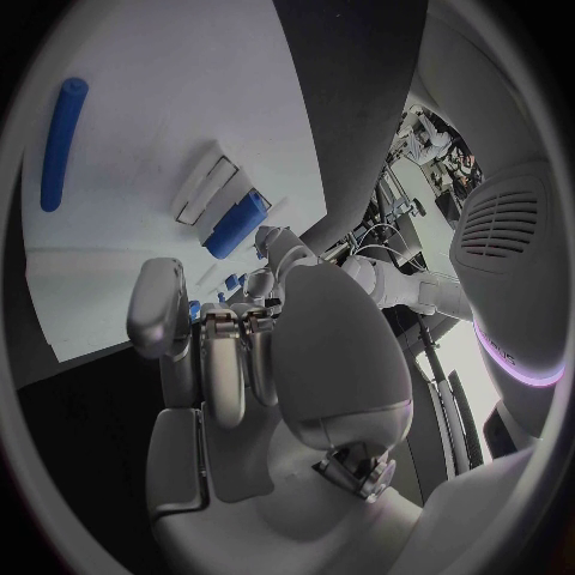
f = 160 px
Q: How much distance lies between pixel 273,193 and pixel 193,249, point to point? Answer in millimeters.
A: 104
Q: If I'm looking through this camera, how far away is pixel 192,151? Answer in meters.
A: 0.079
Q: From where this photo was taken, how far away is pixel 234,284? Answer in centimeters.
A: 27.6
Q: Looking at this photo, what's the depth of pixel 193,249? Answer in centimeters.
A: 16.2
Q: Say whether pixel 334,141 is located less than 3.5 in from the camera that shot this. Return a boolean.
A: false
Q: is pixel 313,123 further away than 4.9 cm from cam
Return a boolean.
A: true
